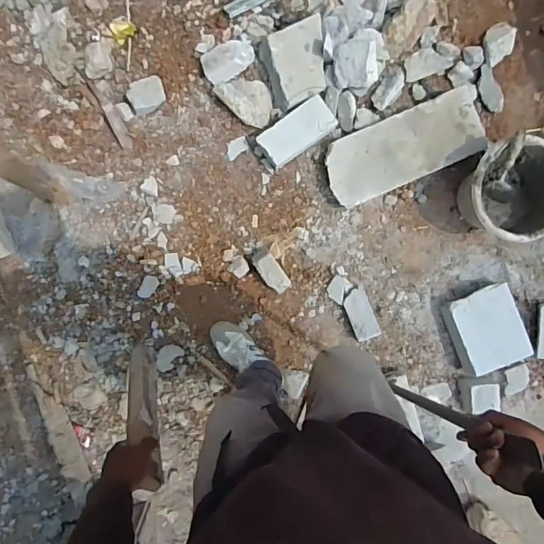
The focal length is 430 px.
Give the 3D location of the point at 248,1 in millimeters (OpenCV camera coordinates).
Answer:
(-70, -825, 1309)

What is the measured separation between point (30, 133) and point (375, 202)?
110.4 centimetres

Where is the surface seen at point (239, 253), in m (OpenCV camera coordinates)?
(-0.104, -0.059, 1.353)

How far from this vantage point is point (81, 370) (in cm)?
133.4

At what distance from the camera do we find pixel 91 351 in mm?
1346

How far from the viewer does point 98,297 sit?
135.5cm

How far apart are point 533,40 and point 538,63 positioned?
75 mm

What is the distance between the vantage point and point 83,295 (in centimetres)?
135.7

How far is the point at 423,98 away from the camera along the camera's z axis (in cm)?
136.3

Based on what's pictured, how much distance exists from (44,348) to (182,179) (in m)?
0.681

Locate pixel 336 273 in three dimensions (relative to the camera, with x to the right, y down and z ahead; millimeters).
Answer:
(207, 6, 1368)

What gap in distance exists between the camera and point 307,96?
1285mm

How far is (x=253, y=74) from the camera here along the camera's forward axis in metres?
1.317

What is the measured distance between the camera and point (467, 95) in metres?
1.318

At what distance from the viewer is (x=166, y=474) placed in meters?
1.342

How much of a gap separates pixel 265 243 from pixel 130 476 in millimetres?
844

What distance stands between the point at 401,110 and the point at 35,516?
66.76 inches

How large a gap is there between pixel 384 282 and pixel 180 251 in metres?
0.656
